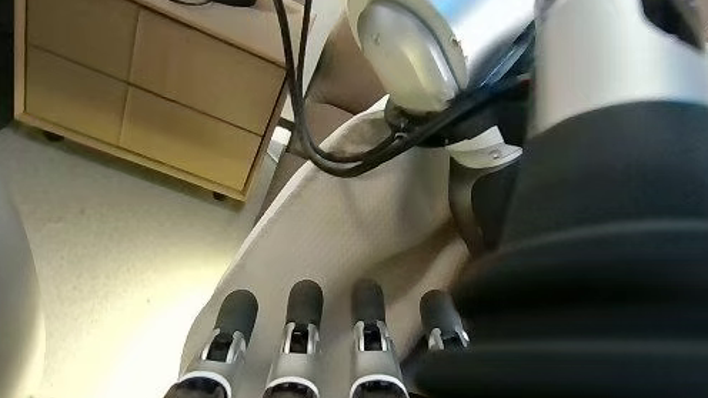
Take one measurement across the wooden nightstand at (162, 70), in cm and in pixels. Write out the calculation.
Physical size: about 42.5 cm
Edge pixels: (16, 31), (281, 102)
Apparent size = sqrt((281 - 16)^2 + (102 - 31)^2) = 274 px
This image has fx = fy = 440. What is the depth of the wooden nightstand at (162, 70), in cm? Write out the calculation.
Depth = focal length * physical size / apparent size = 440 * 42.5 / 274 = 68.2 cm
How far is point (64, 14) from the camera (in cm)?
67.1
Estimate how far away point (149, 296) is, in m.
0.655
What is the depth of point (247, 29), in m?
0.737
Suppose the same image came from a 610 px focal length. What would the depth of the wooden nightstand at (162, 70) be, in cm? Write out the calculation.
Depth = focal length * physical size / apparent size = 610 * 42.5 / 274 = 94.6 cm
